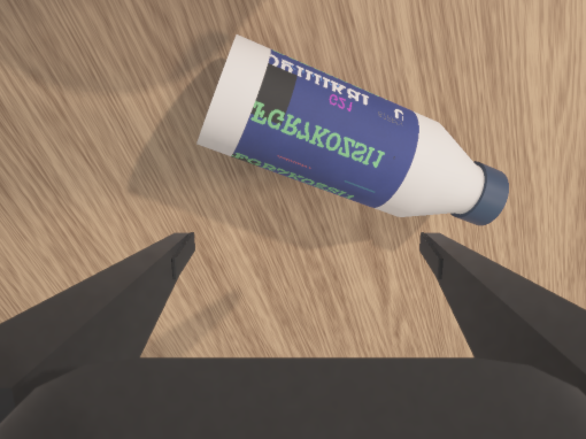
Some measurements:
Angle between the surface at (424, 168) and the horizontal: 22°
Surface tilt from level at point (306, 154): 9°
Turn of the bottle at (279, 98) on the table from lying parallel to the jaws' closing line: 24°
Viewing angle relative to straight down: 33°
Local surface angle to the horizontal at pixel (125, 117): 0°
